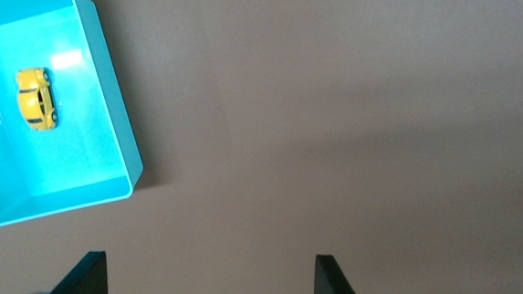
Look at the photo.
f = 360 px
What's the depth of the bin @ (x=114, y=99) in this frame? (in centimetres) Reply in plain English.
The distance between the lens and the bin @ (x=114, y=99) is 55.9 cm.

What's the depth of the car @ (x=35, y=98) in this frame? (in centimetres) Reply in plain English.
The distance between the lens and the car @ (x=35, y=98) is 57.2 cm.

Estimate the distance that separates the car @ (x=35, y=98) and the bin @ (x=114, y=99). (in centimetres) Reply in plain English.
The real-world distance between the car @ (x=35, y=98) and the bin @ (x=114, y=99) is approximately 13.6 cm.

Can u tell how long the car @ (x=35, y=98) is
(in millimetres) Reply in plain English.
The longest side of the car @ (x=35, y=98) is approximately 103 mm.

